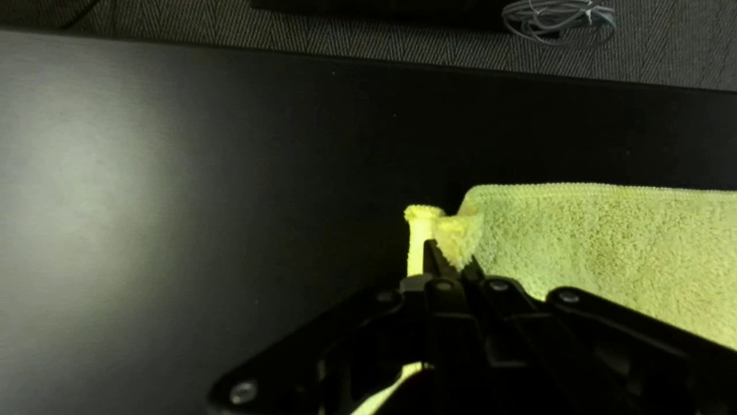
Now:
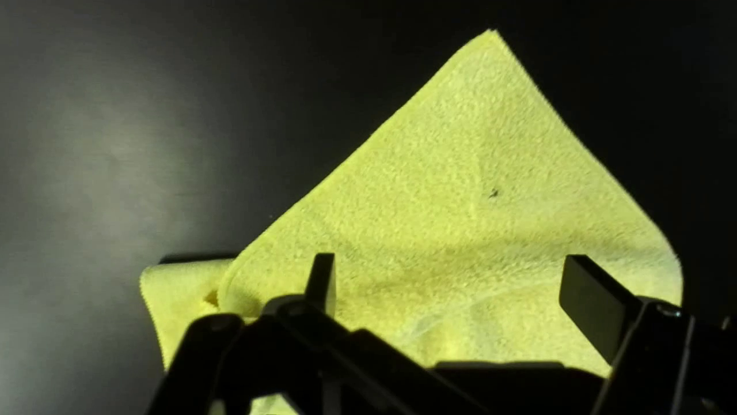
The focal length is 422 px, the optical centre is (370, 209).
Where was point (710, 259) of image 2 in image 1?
out of view
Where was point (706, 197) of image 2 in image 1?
out of view
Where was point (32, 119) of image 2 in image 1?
[142, 294]
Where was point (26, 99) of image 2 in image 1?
[140, 273]
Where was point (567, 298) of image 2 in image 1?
on the gripper
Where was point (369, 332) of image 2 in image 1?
on the gripper
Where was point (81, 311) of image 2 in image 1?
out of view
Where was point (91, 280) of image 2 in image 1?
out of view
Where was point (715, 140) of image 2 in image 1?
out of view
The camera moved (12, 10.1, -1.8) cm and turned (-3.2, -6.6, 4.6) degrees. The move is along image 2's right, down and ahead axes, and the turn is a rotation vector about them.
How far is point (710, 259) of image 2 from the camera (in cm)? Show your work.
In image 1: out of view, so can't triangulate
Depth ≈ 27.7 cm
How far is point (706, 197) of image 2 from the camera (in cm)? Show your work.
In image 1: out of view, so can't triangulate
Depth ≈ 26.5 cm
